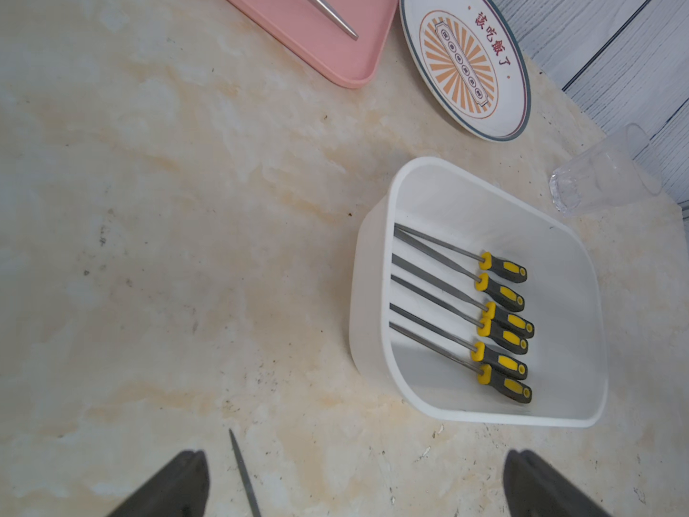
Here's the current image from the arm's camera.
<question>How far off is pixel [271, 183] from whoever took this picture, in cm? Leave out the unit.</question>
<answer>23.2</answer>
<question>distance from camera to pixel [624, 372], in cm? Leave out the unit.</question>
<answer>42.8</answer>
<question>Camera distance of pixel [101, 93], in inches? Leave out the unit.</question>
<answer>7.5</answer>
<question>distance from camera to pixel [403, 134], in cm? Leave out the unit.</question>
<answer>31.1</answer>
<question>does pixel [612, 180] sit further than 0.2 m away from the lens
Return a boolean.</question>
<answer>True</answer>
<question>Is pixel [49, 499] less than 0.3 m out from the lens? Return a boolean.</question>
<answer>True</answer>
